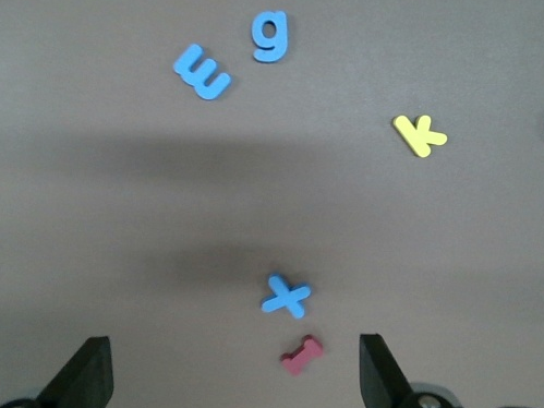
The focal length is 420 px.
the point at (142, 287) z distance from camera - 32.1 centimetres.
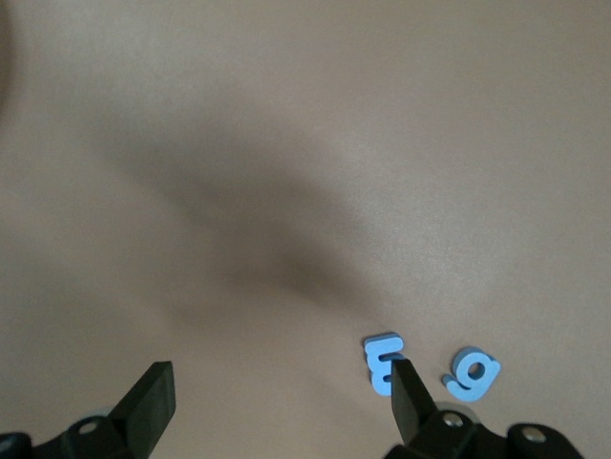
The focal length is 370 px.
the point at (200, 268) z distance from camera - 23.7 centimetres.
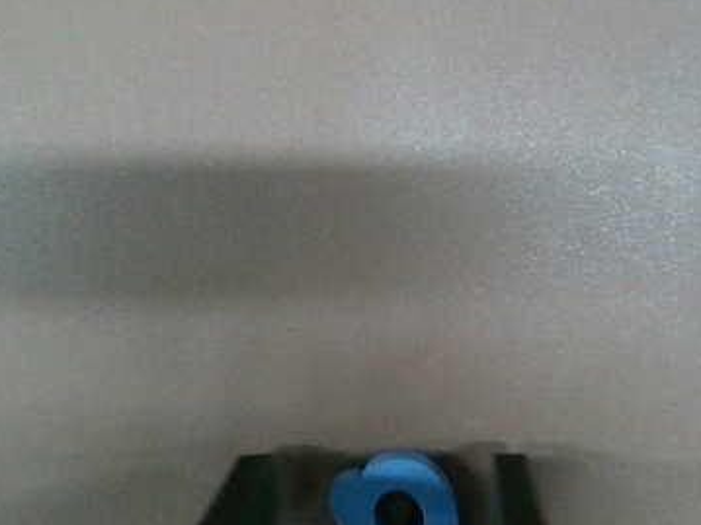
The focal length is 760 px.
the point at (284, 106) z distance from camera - 15.7 centimetres.
